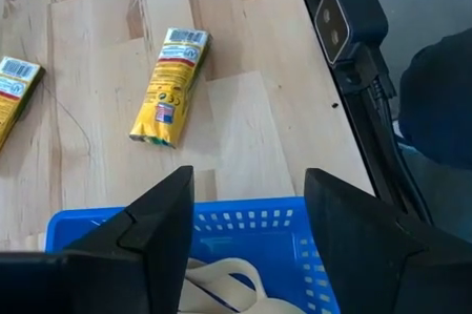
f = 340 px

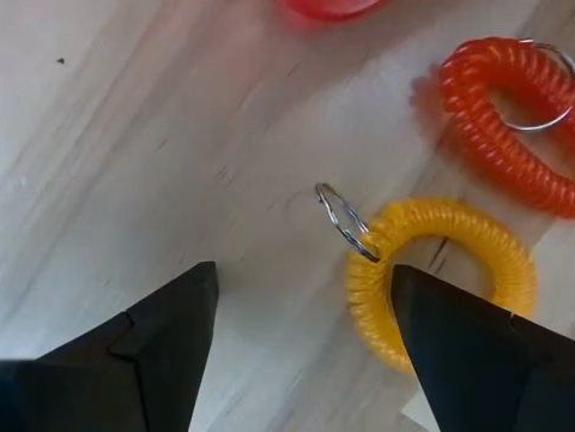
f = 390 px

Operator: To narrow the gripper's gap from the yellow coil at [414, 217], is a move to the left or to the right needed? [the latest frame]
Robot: Right
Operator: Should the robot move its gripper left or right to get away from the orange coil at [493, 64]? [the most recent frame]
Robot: Left
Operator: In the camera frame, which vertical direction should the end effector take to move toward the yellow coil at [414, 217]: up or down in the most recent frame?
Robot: Up
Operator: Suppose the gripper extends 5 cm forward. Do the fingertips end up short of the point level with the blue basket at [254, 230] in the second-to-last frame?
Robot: Yes
